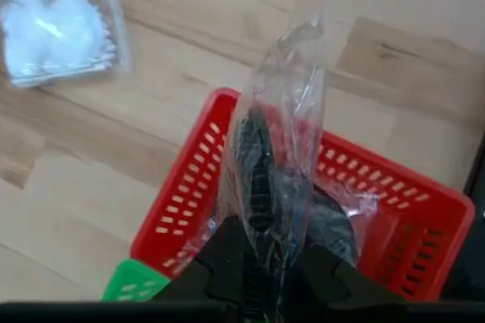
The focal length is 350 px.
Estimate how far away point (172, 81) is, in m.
0.271
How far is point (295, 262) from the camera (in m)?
0.076
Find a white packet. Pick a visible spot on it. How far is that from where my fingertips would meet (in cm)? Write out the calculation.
Where the fingertips would meet: at (259, 229), depth ≈ 10.9 cm
White packet: at (62, 22), depth ≈ 25.8 cm
Ahead = object depth − fingertip depth = 25.8 − 10.9 = 14.9 cm
Right of the fingertips ≈ -13.1 cm
Down from the fingertips ≈ -12.8 cm
Total distance = √(ahead² + right² + down²) = √(14.9² + (-13.1)² + (-12.8)²) = 23.6 cm
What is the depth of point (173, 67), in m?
0.272
